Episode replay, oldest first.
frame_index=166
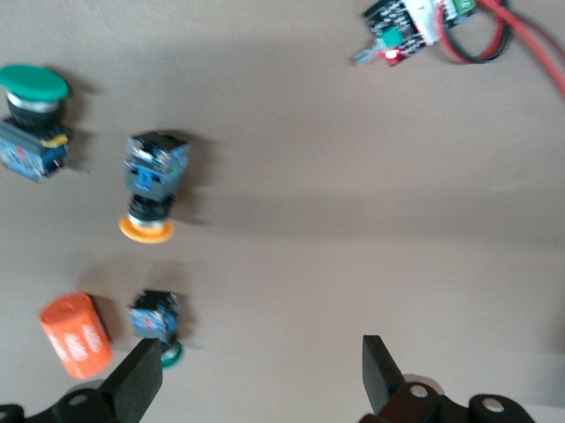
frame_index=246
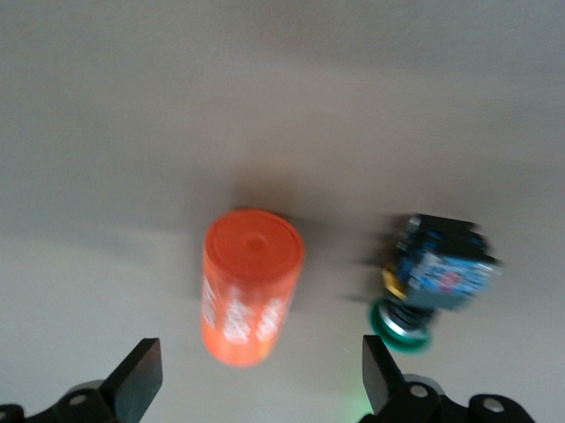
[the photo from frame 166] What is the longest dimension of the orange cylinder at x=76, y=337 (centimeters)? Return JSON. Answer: {"result_cm": 9.3}
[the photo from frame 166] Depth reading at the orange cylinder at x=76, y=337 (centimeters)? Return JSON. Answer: {"result_cm": 34.2}
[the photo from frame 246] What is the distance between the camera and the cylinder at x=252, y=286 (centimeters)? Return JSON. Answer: {"result_cm": 14.6}
